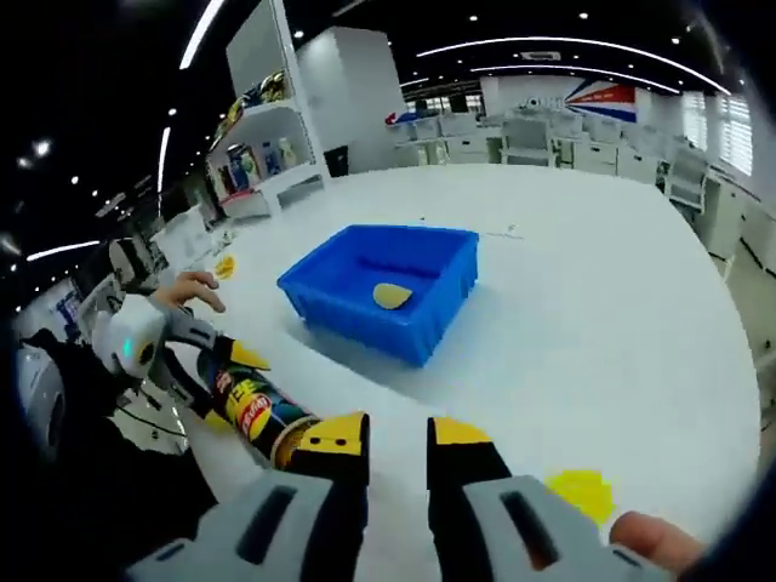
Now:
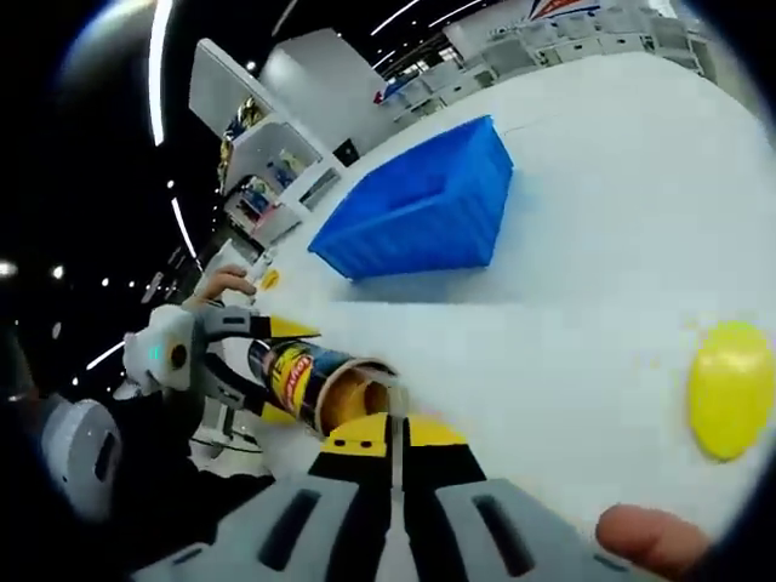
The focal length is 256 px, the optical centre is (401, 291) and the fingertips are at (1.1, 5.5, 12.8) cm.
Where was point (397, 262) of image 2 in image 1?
[350, 332]
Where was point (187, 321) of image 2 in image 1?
[160, 323]
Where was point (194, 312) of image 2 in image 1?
[166, 313]
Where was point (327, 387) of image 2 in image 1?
[285, 434]
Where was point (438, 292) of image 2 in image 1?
[379, 372]
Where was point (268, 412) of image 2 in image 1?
[211, 418]
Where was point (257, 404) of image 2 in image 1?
[203, 408]
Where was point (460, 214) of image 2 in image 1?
[416, 333]
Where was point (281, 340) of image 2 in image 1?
[239, 365]
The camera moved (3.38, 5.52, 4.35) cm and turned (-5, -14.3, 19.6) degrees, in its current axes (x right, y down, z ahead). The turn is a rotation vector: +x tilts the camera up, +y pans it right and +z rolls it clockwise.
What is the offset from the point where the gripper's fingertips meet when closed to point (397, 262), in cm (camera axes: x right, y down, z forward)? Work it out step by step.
In image 1: (350, 332)
Lens distortion: small
Without the rotation = (350, 332) rotated by (5, 14.3, -19.6) degrees = (426, 313)
Parallax in y = 313 - 262 = 51 px
Pixels from centre = 313 - 291 = 22 px
Depth = (focal length * move down - pixels from centre * move ahead) / parallax = (256 * 5.52 - 22 * 4.35) / 51 = (1413.12 - 95.7) / 51 = 1317.42 / 51 = 25.8 cm
Right of the camera = (x - centre x) * depth / focal length = (397 - 401) * 25.8 / 256 = -0.4 cm
Down from the camera = (y - centre y) * depth / focal length = (262 - 291) * 25.8 / 256 = -2.9 cm
From the fingertips = (right, down, depth) - fingertips = (-0.4, -2.9, 25.8) - (1.1, 5.5, 12.8) = (-1.5, -8.4, 13.0) cm
Between the fingers? no
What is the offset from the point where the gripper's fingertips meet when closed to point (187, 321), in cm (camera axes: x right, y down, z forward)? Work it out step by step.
In image 1: (160, 323)
Lens distortion: too large to triangulate
Estimated depth ~ 18.2 cm
Right of the camera ~ -20.7 cm
Down from the camera ~ 2.9 cm
From the fingertips = (right, down, depth) - fingertips = (-20.7, 2.9, 18.2) - (1.1, 5.5, 12.8) = (-21.8, -2.6, 5.4) cm
Between the fingers? no
